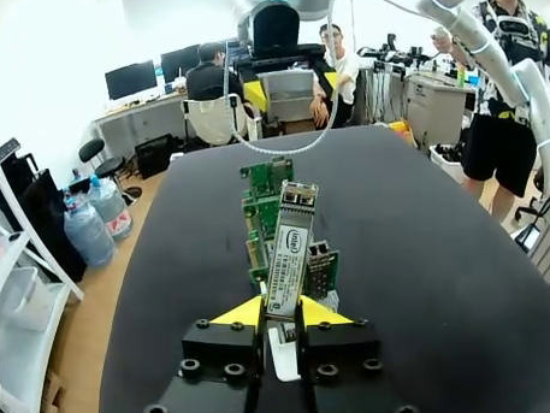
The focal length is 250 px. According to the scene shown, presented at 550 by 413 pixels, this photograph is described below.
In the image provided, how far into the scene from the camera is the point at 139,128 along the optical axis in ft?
9.042

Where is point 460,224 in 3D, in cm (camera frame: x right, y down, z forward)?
(33.4, 3.4, 36.8)

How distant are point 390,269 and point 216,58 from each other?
6.713 feet

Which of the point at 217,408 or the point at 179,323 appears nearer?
the point at 217,408

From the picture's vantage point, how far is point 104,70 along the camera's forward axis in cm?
217.9

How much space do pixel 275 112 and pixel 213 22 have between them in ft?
4.304

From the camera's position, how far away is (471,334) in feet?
0.705

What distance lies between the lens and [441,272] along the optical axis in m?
0.301

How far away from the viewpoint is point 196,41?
234.0cm

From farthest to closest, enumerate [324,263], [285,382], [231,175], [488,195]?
[488,195] → [231,175] → [285,382] → [324,263]

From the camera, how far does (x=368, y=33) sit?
238.7 centimetres

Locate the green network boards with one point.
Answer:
[265,192]

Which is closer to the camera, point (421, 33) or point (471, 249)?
point (471, 249)

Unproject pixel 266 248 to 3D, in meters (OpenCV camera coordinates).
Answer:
(-0.009, 0.043, 0.254)

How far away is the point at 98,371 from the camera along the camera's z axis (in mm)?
814

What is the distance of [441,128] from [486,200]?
2.333ft

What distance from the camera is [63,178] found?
62.69 inches

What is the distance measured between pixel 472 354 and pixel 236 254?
367 mm

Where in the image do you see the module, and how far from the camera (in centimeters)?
(291, 247), 11.2 centimeters
